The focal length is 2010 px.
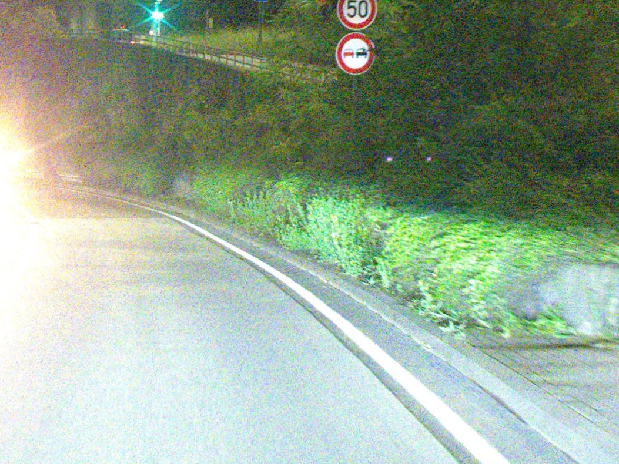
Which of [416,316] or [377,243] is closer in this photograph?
[416,316]

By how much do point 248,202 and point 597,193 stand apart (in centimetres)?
2333

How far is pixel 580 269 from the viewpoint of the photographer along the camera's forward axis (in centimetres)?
1485

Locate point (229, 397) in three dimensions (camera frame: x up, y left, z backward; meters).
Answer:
(-1.00, 0.48, -12.24)

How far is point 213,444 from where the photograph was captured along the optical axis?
10.3 meters

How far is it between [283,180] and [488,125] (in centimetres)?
1965

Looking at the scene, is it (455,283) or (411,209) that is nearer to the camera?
(455,283)

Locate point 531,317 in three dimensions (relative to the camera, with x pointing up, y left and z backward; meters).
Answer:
(-0.65, -1.69, -15.53)

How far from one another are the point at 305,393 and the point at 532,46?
25.3ft

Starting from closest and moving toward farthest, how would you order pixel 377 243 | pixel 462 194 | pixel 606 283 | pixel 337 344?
1. pixel 606 283
2. pixel 337 344
3. pixel 462 194
4. pixel 377 243

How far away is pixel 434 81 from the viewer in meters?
20.0

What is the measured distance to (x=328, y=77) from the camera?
32.5 m

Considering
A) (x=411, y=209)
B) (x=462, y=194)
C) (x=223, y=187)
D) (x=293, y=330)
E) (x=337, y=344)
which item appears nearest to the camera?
(x=337, y=344)

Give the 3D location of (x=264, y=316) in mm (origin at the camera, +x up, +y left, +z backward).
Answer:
(-753, 405, -18005)

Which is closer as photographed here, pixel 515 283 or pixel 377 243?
pixel 515 283

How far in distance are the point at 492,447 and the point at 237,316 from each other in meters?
7.82

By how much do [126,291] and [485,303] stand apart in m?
5.52

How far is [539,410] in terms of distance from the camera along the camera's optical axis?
11046 millimetres

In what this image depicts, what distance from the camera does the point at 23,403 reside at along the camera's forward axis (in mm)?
11821

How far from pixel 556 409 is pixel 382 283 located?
9.47 meters

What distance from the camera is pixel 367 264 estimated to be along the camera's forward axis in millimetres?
21425

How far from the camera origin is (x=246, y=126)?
46.4 meters

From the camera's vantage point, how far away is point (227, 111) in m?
49.3
